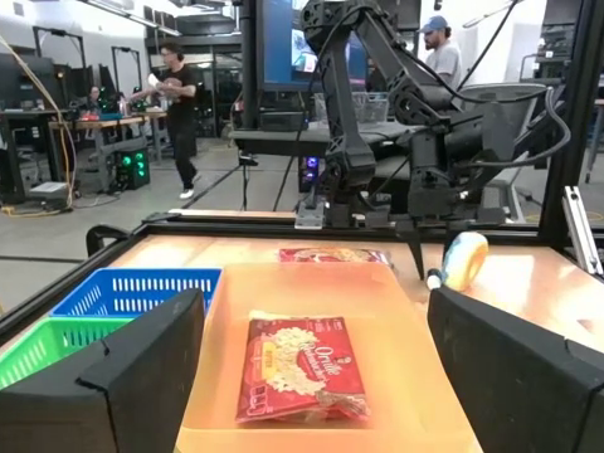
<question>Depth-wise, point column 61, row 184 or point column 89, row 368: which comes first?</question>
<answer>point column 89, row 368</answer>
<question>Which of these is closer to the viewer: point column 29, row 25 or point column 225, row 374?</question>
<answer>point column 225, row 374</answer>
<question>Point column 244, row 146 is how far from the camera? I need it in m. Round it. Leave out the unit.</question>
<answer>1.3</answer>
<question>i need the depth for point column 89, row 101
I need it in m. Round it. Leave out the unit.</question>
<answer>4.3</answer>
